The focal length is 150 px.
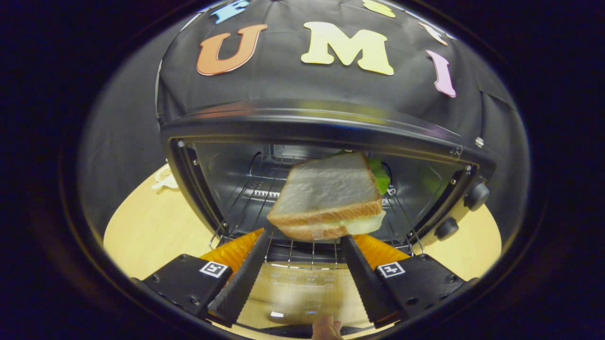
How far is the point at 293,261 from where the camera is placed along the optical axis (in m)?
0.164

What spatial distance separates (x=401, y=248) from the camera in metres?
0.160

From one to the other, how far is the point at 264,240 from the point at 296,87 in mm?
505

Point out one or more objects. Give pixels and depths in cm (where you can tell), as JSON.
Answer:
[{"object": "black toaster oven", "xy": [307, 123], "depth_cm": 7.6}, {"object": "wire rack", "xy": [246, 189]}, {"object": "light wooden table", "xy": [142, 226]}]

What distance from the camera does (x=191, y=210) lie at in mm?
242

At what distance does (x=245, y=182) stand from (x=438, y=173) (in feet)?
0.852

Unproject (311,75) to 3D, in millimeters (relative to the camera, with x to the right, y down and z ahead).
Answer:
(16, -385, 411)

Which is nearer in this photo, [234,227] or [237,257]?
[237,257]

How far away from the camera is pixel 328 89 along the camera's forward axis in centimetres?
43.4

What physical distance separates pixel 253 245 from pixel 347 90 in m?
0.544

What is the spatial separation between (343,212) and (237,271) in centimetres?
9.4

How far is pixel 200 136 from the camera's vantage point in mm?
82

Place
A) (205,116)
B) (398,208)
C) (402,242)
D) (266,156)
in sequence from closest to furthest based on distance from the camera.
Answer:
(205,116), (402,242), (398,208), (266,156)

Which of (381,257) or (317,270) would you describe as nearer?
(381,257)

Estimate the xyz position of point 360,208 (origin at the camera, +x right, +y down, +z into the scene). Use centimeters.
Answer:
(4.4, 3.0, 11.7)

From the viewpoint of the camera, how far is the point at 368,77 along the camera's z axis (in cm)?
40.5

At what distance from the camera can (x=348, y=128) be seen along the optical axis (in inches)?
2.97

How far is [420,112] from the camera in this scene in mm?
452
